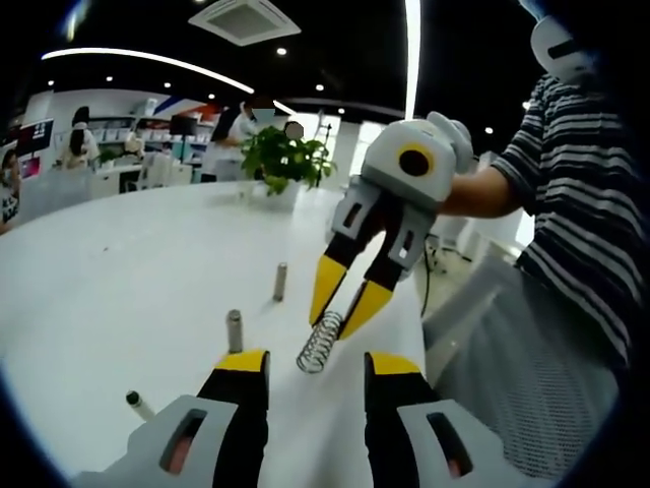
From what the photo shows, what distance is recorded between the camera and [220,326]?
0.23 meters

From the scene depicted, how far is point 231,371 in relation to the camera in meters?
0.08

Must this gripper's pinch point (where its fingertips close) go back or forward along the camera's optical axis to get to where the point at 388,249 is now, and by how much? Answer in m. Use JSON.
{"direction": "forward", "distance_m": 0.048}

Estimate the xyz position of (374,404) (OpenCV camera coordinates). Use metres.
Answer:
(0.019, 0.055, 0.062)

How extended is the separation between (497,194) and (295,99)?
17.307ft

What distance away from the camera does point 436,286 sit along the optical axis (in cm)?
238.0

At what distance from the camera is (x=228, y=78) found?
3301 mm

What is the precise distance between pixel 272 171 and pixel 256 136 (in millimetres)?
182

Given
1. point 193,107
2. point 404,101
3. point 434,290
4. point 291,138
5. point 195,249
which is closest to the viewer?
point 195,249

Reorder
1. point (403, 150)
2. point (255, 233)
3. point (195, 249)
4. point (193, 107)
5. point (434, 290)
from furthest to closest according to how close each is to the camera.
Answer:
point (193, 107) → point (434, 290) → point (255, 233) → point (195, 249) → point (403, 150)

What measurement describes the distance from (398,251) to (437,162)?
7.6 centimetres

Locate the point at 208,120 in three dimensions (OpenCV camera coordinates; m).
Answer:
(-2.824, -3.301, 4.120)

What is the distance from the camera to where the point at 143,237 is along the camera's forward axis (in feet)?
1.21

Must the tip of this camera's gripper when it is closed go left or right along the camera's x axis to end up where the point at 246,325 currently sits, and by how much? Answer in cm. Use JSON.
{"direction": "left", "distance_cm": 9.5}

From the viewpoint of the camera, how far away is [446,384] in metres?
0.22

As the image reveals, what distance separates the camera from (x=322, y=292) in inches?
5.70

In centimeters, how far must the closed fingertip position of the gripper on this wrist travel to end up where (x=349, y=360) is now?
13.2

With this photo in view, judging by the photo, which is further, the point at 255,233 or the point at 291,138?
the point at 291,138

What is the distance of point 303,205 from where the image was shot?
1009 millimetres

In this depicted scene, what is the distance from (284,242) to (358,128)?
495.2cm

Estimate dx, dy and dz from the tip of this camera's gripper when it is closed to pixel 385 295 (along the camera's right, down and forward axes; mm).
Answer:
(42, -28, 31)

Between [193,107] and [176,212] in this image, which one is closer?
[176,212]

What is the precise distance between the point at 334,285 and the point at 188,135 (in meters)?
4.32

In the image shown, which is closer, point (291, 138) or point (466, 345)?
point (466, 345)

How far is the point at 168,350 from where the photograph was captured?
168 mm

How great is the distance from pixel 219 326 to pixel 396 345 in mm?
228

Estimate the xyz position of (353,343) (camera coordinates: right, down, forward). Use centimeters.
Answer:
(4.1, 11.5, 25.3)
